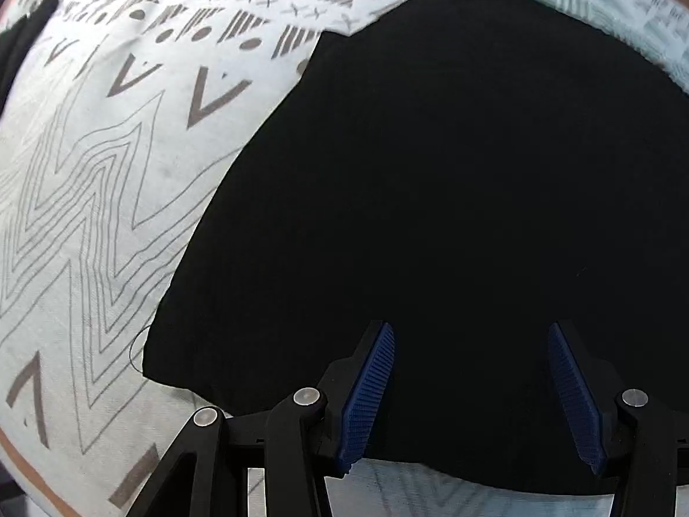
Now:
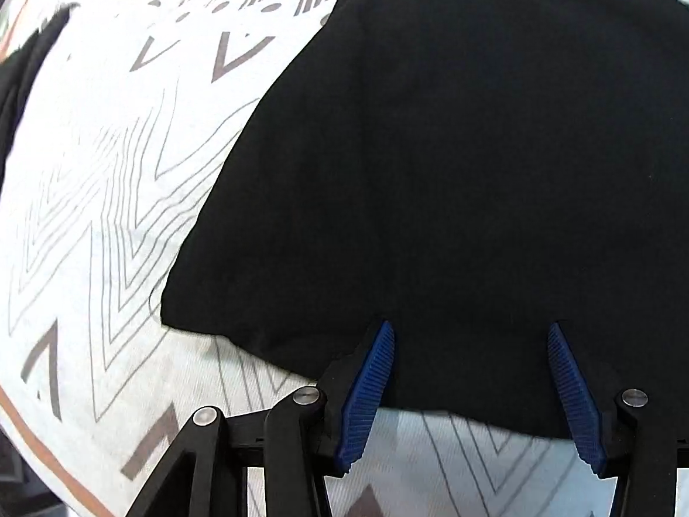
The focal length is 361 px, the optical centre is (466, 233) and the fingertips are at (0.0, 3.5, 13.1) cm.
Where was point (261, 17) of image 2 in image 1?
[239, 55]
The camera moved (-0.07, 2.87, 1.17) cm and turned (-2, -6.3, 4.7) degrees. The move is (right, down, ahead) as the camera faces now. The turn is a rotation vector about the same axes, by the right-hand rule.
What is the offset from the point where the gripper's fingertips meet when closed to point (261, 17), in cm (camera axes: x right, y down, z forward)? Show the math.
In image 1: (239, 55)
Lens distortion: too large to triangulate
Depth ≈ 16.3 cm
Right of the camera ≈ -12.4 cm
Down from the camera ≈ -13.0 cm
Offset = (right, down, depth) − fingertips = (-12.4, -13.0, 16.3) − (0.0, 3.5, 13.1) = (-12.4, -16.5, 3.2) cm
If I closed now, would that point be between the fingertips? no
